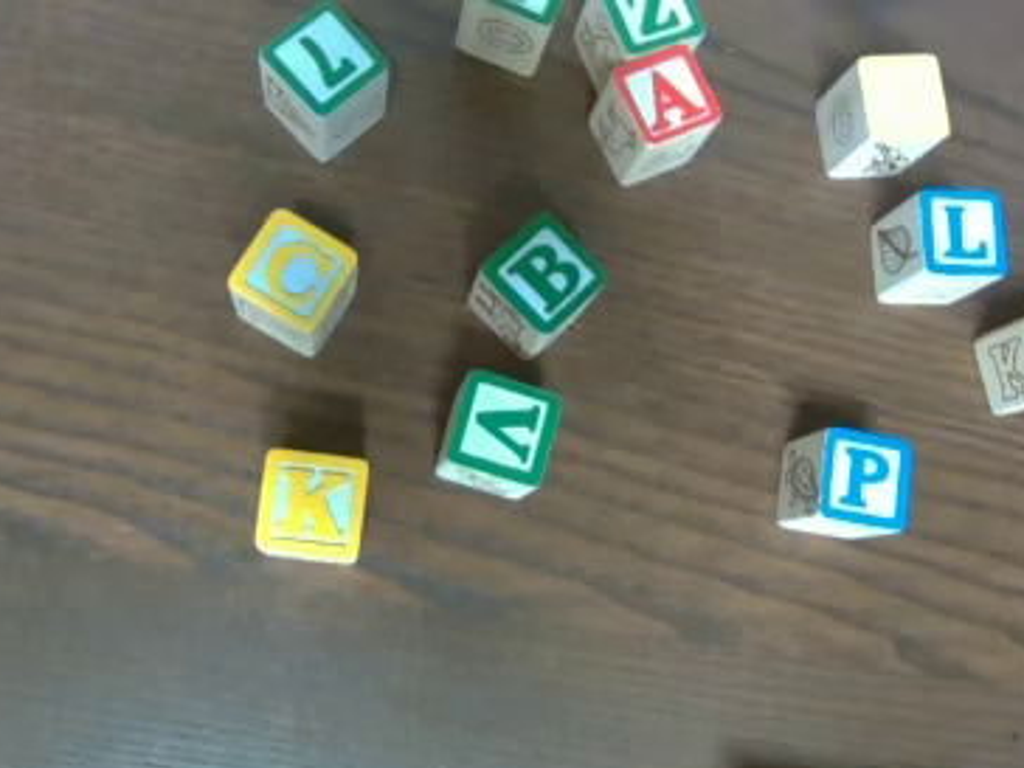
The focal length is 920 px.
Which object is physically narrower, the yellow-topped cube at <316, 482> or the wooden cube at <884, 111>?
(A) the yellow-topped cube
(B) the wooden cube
(A)
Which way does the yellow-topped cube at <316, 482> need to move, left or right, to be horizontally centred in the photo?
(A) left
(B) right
(B)
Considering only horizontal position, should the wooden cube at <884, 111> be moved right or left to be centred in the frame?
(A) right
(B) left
(B)
